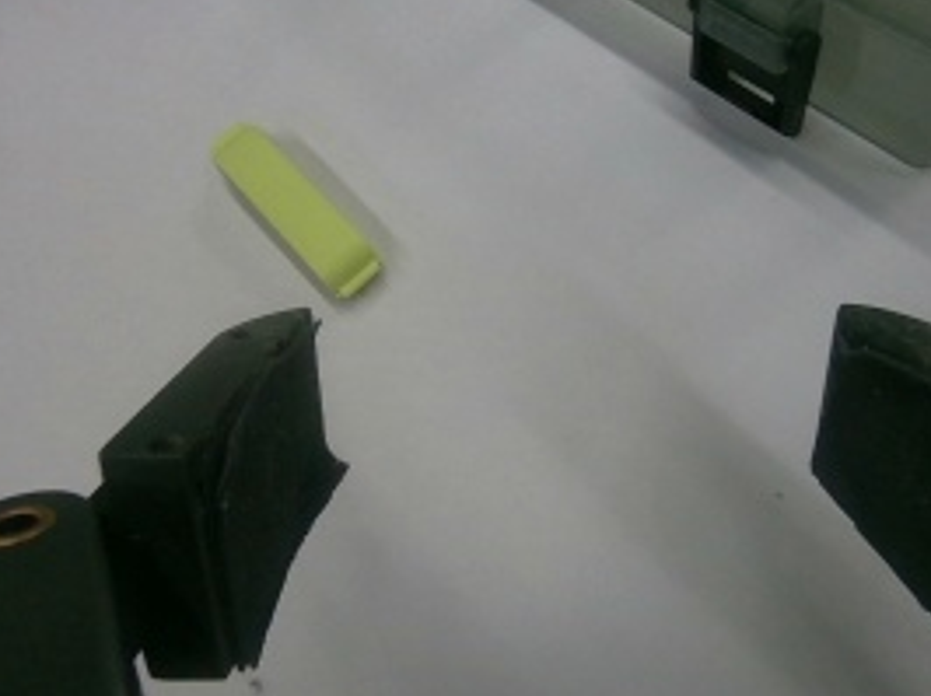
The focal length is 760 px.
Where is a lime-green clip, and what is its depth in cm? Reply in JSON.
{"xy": [299, 211], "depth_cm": 17.1}
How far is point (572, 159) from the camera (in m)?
0.171
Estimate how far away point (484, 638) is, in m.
0.137
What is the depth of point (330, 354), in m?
0.167
